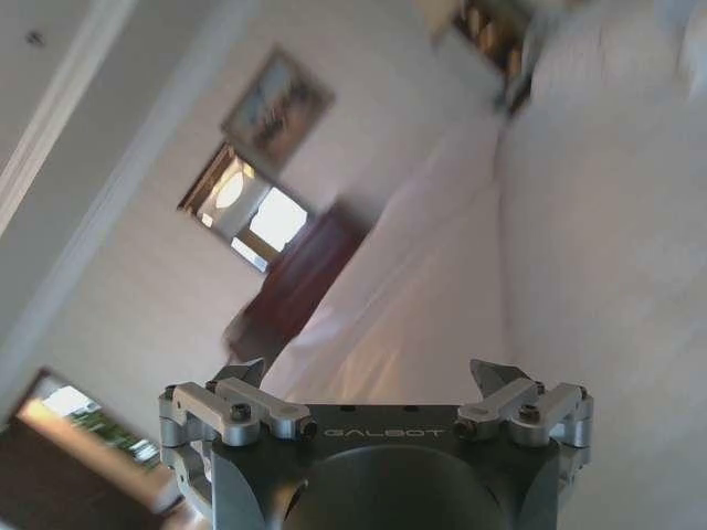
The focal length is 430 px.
estimated depth of the surface at (194, 336): 4049 mm.
estimated depth of the surface at (675, 122): 687 mm.
estimated depth of the surface at (64, 49): 2382 mm.
estimated depth of the surface at (664, 18): 837 mm.
estimated depth of the surface at (629, 288): 528 mm.
estimated depth of the surface at (676, 406): 381 mm.
